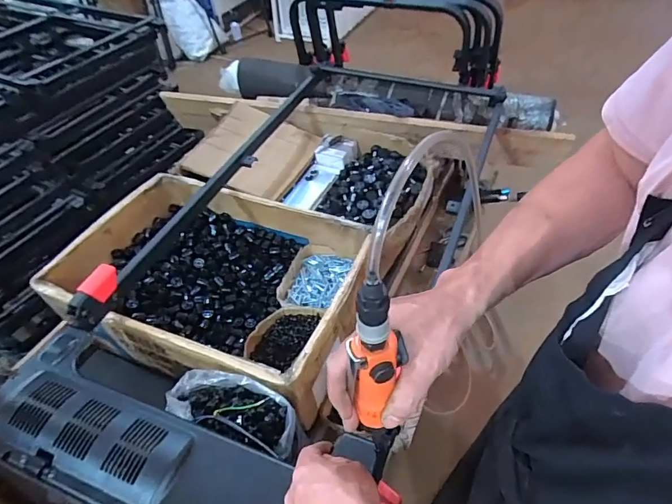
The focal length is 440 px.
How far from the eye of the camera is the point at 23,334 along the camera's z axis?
1624 mm

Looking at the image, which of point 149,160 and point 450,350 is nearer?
point 450,350

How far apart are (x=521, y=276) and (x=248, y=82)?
48.02 inches

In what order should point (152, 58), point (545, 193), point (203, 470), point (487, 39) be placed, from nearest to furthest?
1. point (545, 193)
2. point (203, 470)
3. point (487, 39)
4. point (152, 58)

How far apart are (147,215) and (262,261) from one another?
29.4 cm

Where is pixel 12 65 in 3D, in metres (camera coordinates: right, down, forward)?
(-1.158, -0.673, 1.650)

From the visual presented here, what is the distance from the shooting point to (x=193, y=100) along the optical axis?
1279 mm

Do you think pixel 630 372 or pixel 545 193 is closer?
pixel 630 372

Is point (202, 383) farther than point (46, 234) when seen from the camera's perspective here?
No

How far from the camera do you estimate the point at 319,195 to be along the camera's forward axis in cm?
108.6

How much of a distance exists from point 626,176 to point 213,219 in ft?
2.697

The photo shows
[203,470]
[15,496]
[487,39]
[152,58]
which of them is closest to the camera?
[203,470]

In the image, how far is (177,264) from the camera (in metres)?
0.933

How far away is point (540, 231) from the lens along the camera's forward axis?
40.8 cm

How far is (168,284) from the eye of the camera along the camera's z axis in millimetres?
902

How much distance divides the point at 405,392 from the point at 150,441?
327 mm

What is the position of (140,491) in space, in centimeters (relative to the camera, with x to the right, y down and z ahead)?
(-21.1, 25.9, 48.8)

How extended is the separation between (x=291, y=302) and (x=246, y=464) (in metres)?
0.395

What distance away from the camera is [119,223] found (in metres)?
0.954

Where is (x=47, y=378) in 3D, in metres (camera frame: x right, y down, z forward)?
(-0.369, 0.162, 0.588)

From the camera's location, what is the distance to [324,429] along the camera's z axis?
73.3 centimetres

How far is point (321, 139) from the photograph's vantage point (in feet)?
3.772

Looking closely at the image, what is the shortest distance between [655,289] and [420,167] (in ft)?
2.629
